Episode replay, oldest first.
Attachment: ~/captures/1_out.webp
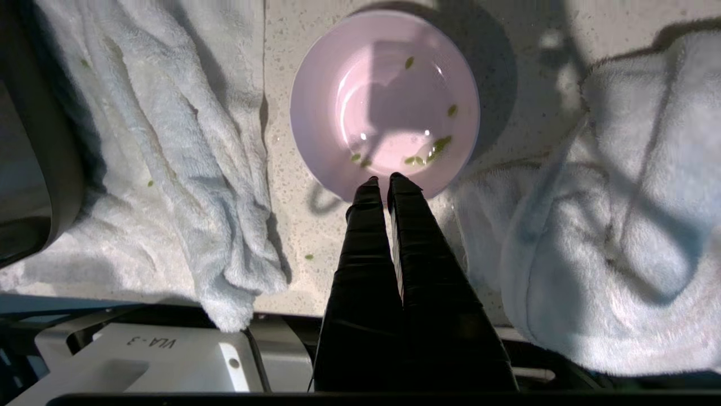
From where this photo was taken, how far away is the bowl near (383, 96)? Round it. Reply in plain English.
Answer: Around 26 centimeters.
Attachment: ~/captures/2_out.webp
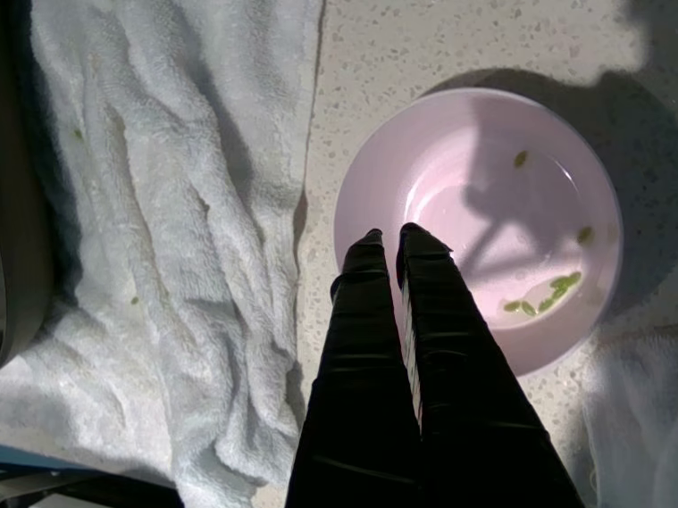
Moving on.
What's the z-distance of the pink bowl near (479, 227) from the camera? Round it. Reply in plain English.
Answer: 27 centimeters.
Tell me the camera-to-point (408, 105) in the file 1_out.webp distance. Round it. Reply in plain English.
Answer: Roughly 26 centimeters.
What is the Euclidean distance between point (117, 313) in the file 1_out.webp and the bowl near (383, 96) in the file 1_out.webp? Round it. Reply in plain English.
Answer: Best guess: 44 centimeters.
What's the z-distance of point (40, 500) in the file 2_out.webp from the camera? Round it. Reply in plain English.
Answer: Estimated at 49 centimeters.
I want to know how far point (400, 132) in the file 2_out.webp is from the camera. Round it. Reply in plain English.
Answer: Its depth is about 25 centimeters.
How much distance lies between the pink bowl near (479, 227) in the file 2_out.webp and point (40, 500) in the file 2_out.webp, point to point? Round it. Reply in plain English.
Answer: Close to 45 centimeters.
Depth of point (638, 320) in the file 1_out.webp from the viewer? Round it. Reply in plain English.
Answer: Its depth is about 21 centimeters.
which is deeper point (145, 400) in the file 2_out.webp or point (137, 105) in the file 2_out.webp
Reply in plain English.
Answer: Point (145, 400) in the file 2_out.webp, it's more distant.
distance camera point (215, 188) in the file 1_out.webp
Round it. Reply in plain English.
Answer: Looks like 29 centimeters.
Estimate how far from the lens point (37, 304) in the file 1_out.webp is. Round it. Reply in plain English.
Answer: Roughly 50 centimeters from the viewpoint.
